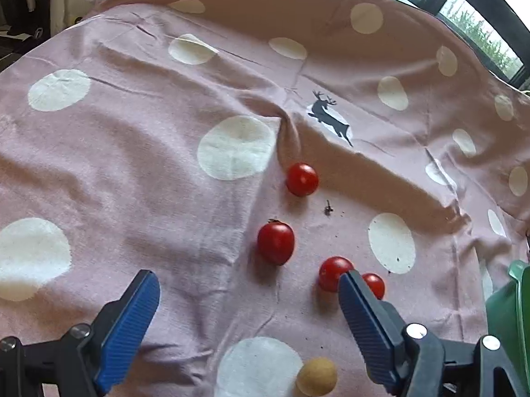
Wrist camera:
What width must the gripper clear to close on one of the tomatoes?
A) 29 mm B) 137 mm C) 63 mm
A
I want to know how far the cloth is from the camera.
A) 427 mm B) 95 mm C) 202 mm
C
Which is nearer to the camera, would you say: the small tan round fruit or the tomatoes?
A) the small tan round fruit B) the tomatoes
A
